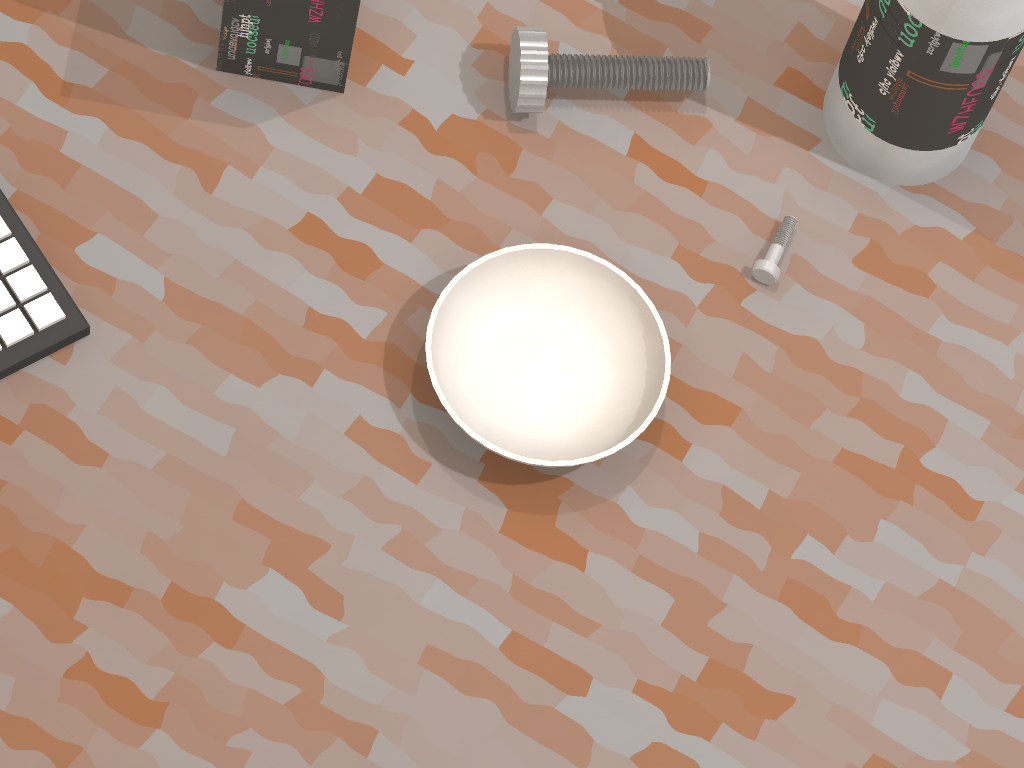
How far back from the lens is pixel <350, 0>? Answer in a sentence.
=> It's about 5.9 ft away.
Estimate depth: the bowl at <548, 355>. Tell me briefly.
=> 5.9 ft, roughly.
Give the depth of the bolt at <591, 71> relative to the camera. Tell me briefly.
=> Maybe 6.1 ft.
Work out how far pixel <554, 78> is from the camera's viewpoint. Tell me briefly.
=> Around 6.1 ft.
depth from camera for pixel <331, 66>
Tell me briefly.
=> Approximately 6.1 ft.
